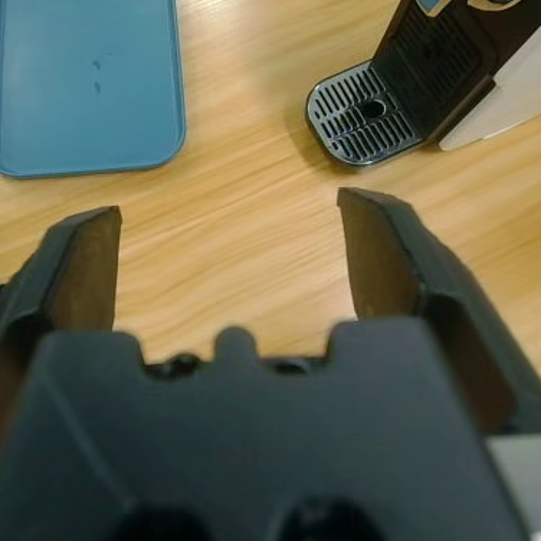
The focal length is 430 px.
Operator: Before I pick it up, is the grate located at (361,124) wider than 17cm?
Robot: no
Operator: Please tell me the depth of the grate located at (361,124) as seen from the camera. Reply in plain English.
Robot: 34.3cm or so.
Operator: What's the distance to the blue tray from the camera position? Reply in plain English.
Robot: I'd say 37.2cm.
